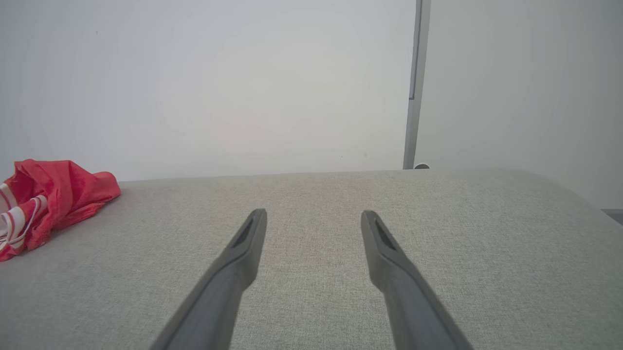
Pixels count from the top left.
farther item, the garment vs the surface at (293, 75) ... the surface at (293, 75)
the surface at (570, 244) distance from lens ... 25 cm
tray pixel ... no tray in view
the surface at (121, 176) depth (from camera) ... 77 cm
